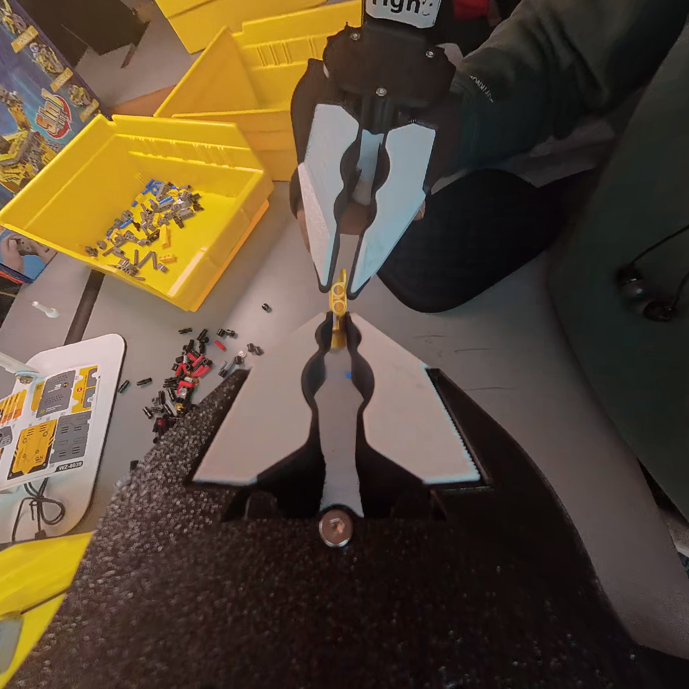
Looking at this photo, what's the depth of the surface at column 560, row 399?
around 235 mm
How much distance lies between the surface at column 562, row 33 and the surface at column 587, row 549, point to point?
around 406 mm
Range to the surface at column 199, row 443?
around 71 mm
What depth would a depth sensor at the camera report for the surface at column 512, row 223?
around 287 mm
